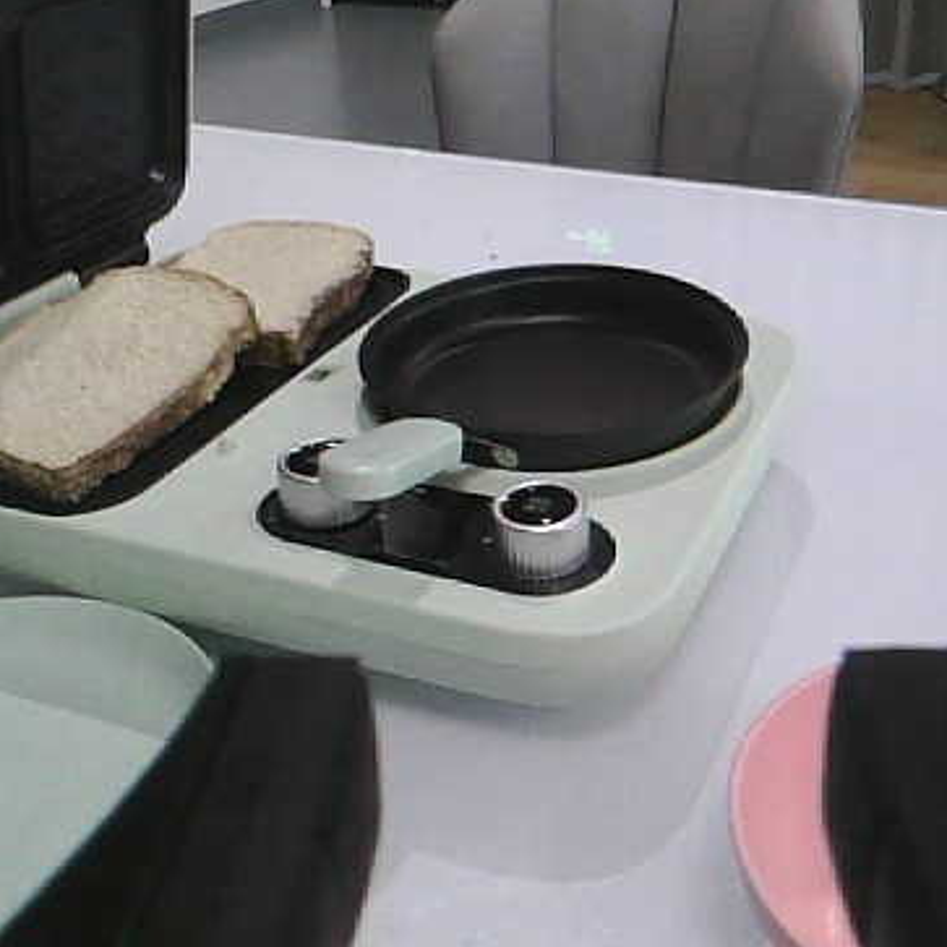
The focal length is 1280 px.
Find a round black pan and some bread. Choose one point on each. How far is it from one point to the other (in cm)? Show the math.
Round black pan: at (572, 363), depth ≈ 57.2 cm
Bread: at (103, 369), depth ≈ 52.6 cm
Gap in the image plane ≈ 19.2 cm
Depth gap = 57.2 − 52.6 = 4.6 cm
Distance = √(gap in the image plane² + depth gap²) = √(19.2² + 4.6²) = 19.7 cm
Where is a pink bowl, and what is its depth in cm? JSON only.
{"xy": [776, 768], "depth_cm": 35.8}
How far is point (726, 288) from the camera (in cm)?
77.9
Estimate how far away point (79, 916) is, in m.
0.074
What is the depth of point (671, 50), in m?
1.412
